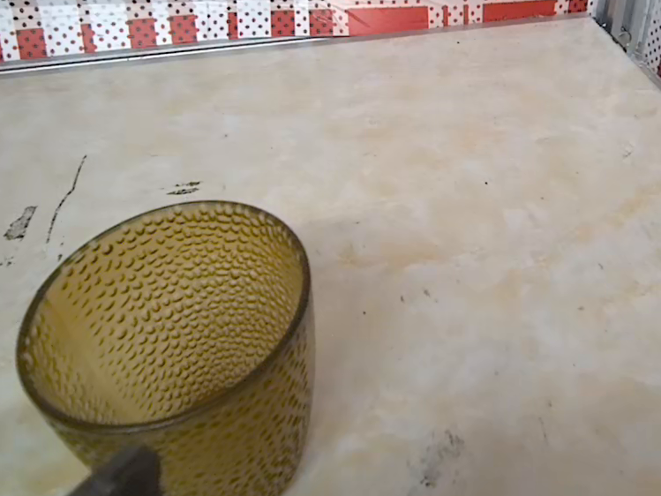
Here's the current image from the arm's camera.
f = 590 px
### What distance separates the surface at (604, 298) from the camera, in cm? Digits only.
25.1

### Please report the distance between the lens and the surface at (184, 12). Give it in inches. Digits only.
19.2

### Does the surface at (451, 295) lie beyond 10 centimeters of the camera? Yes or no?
yes

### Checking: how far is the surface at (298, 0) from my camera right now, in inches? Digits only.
18.9

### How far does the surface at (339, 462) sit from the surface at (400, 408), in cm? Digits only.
2.8

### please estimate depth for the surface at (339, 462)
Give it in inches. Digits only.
8.8

